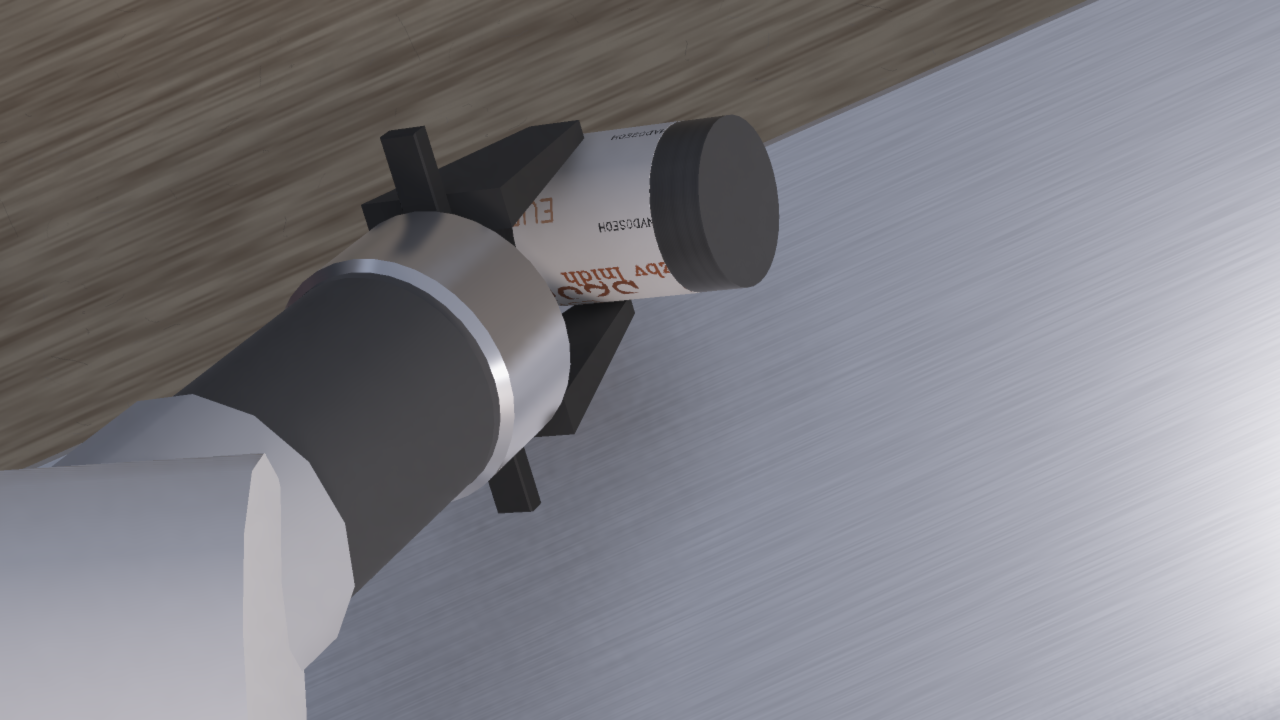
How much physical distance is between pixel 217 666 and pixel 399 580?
0.474m

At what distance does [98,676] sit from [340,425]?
0.116 meters

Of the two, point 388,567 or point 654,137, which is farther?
point 388,567

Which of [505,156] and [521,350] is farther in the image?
[505,156]

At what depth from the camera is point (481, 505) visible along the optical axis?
1027 millimetres

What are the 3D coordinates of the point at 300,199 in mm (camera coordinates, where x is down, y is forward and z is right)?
(-100, 1783, -211)

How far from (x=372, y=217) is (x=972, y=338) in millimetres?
340

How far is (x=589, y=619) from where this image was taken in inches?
40.29

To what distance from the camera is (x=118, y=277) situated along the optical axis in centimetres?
177.9

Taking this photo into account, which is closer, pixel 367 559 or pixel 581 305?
pixel 367 559

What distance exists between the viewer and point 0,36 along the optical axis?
179.3 centimetres

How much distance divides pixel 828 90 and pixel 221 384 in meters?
1.166

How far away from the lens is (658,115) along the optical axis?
70.29 inches

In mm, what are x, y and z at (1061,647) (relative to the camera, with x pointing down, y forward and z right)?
(102, 1021, 150)

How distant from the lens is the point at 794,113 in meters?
1.785

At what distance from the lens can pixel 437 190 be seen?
28.86 inches

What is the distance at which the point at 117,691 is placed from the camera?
0.551 metres
